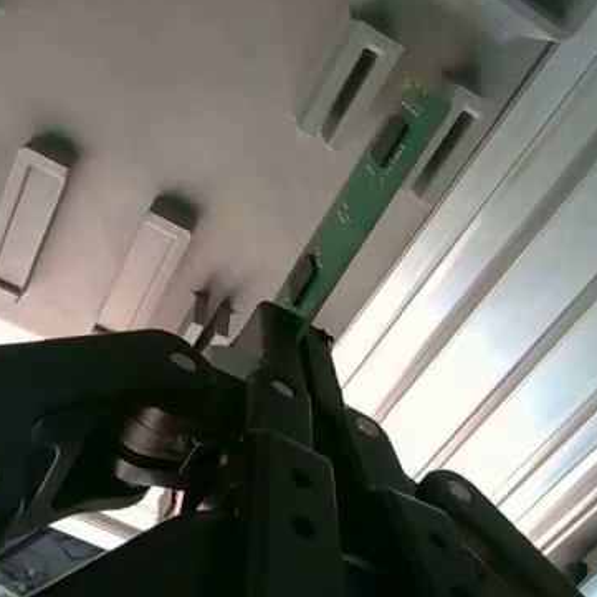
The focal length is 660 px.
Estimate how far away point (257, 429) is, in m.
0.108
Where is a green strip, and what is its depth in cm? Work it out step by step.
Location: (372, 182)
Edge pixels: (296, 311), (430, 92)
Span in pixels = √((430 - 296)² + (311 - 92)²) = 257 px
Physical span ≈ 6.0 cm
Distance = focal length × physical span / span in pixels = 660 × 6.0 / 257 = 15.4 cm
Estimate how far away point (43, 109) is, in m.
0.224
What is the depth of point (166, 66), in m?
0.216
